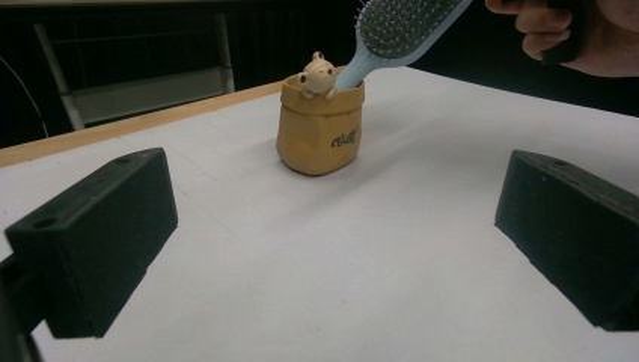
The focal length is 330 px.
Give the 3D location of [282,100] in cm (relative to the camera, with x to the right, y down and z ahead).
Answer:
(-3.3, -7.1, 28.8)

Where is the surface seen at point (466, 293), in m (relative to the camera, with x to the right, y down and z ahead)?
(0.090, 0.068, 0.199)

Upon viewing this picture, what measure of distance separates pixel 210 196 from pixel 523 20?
302 mm

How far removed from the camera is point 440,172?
32.0 cm

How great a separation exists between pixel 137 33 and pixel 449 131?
164.2 centimetres

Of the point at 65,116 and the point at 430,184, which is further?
the point at 65,116

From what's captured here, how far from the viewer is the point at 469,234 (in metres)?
0.24

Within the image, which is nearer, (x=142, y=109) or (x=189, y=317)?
(x=189, y=317)

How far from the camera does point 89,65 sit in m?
1.43

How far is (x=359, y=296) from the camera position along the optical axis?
195 mm

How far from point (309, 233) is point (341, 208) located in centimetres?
3.9

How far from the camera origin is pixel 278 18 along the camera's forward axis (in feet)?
7.16

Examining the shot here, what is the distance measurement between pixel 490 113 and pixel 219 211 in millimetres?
405

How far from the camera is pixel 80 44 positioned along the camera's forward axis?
138.8cm

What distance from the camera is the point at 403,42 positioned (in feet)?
0.88

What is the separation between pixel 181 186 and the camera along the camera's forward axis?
11.24 inches

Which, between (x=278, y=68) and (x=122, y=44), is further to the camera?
(x=278, y=68)

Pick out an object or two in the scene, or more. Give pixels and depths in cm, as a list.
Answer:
- pot (321,127): 28.1 cm
- brush handle (354,71): 28.9 cm
